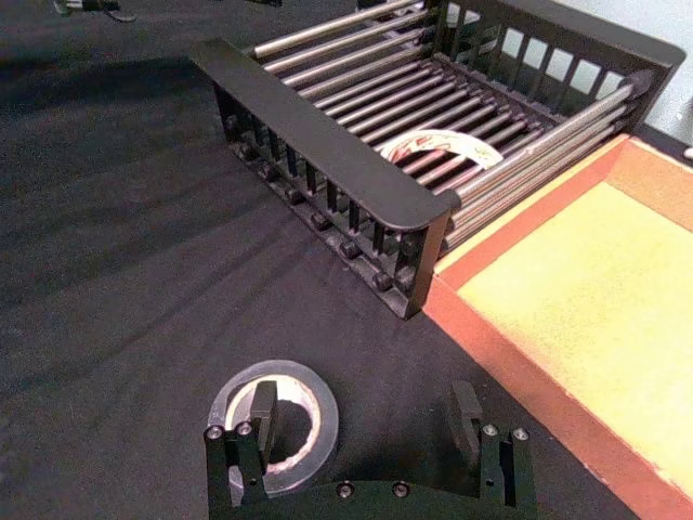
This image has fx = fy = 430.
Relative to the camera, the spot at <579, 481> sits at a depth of 20 centimeters.
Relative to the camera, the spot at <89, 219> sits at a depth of 30 centimeters.
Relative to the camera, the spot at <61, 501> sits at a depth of 19 centimeters.
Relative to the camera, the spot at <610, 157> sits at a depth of 30 centimeters.
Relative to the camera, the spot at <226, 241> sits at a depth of 29 centimeters.
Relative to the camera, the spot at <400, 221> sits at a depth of 18 centimeters.
